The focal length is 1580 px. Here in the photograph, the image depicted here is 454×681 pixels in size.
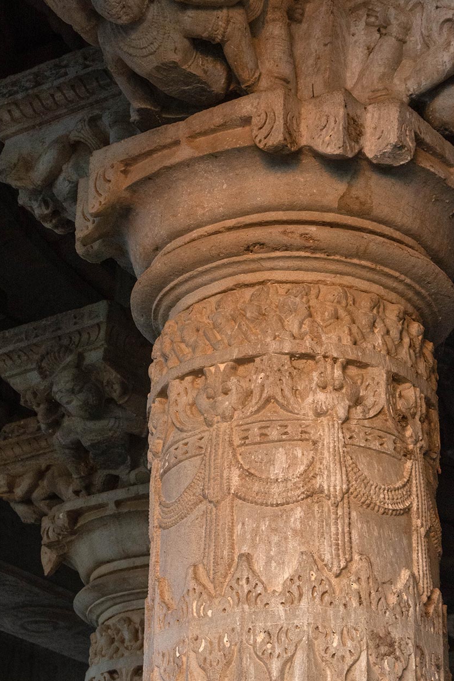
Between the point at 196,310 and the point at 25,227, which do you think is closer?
the point at 196,310

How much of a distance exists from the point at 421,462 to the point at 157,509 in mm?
686

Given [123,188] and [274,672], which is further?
[123,188]

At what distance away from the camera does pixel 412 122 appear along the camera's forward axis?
163 inches

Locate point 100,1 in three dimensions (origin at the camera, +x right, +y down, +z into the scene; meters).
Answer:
(-0.33, -0.87, 4.15)

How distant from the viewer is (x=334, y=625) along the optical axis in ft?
11.8

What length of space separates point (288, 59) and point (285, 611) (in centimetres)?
153

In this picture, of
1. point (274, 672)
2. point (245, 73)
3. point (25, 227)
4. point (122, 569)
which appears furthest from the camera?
point (25, 227)

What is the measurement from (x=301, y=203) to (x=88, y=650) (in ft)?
22.9

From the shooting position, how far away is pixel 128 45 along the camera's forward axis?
13.7 feet

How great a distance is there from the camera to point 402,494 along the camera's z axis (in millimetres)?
3893

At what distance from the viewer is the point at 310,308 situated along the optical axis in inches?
158

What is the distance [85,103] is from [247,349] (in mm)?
1294

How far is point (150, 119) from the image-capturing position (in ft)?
14.3

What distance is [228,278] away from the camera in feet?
13.5

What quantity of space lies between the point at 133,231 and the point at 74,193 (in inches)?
20.6

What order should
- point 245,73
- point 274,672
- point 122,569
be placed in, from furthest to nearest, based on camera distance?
1. point 122,569
2. point 245,73
3. point 274,672

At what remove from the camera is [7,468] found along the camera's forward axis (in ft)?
22.7

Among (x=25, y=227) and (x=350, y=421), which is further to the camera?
(x=25, y=227)

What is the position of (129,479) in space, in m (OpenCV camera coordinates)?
(-0.41, 0.58, 6.57)

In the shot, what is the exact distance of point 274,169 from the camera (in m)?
4.11

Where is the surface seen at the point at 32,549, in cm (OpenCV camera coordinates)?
(-120, 129, 977)

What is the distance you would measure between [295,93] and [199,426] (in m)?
0.95
